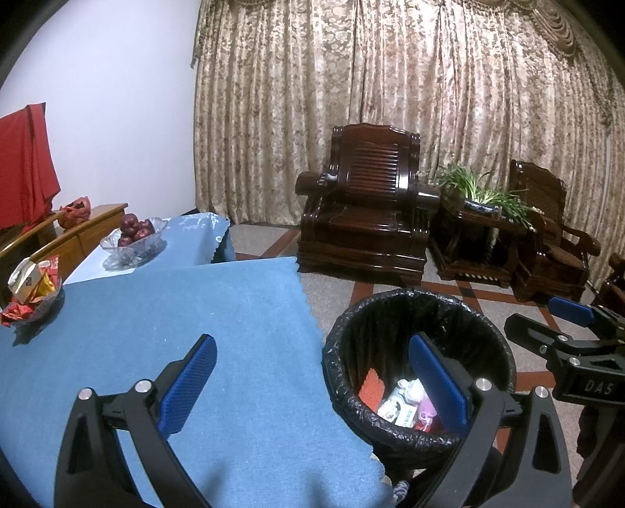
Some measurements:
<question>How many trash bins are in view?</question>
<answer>One bin</answer>
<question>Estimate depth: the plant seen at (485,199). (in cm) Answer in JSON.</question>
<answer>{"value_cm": 126.0}</answer>
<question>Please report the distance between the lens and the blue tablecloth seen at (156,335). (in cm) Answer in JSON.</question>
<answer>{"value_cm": 37.8}</answer>
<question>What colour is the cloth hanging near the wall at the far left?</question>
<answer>The hanging cloth is red.</answer>
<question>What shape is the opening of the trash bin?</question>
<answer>Round</answer>
